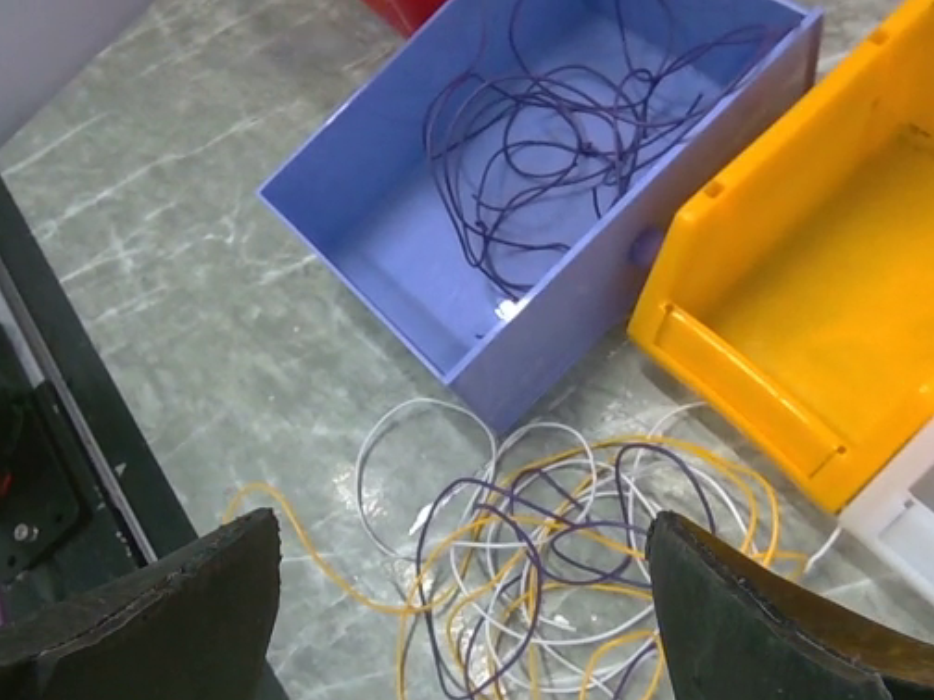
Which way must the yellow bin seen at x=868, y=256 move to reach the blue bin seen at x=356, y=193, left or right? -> left
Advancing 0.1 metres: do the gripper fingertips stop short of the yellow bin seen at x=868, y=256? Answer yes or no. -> yes
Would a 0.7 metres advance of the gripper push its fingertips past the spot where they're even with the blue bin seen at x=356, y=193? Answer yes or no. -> yes
